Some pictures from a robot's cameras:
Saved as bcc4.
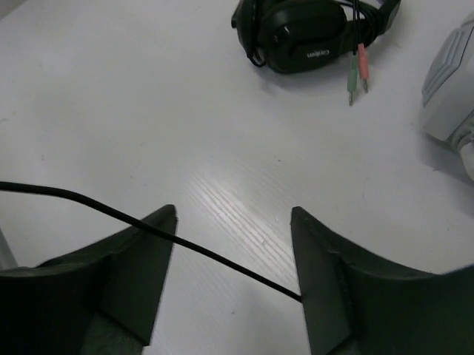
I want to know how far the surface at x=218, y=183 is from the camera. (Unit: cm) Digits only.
29.0
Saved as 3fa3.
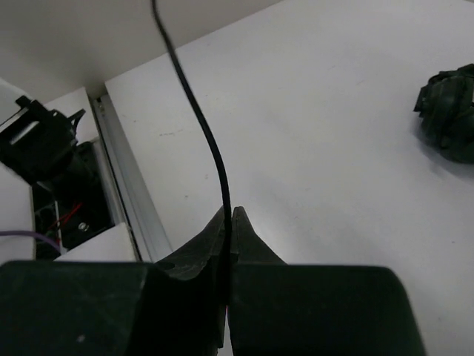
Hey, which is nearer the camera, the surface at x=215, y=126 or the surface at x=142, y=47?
surface at x=215, y=126
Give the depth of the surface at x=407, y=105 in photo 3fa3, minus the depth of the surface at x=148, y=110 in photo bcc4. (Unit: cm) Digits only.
6.9
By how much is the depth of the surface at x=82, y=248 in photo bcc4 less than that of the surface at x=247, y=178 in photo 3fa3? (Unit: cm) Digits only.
31.0
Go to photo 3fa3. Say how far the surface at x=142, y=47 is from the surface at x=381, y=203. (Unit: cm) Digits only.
57.1
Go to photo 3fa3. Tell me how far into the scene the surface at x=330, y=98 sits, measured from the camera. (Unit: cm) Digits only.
46.5
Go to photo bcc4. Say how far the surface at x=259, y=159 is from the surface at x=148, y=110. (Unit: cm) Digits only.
16.1
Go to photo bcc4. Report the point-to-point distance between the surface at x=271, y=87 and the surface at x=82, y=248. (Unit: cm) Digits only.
27.8
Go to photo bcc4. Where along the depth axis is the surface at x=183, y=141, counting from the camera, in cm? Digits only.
32.3
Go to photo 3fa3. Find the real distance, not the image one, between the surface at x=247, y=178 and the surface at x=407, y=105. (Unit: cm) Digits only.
26.1
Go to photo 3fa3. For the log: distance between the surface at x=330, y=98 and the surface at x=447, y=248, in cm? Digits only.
27.1
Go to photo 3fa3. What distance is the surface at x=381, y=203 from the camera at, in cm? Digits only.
33.9
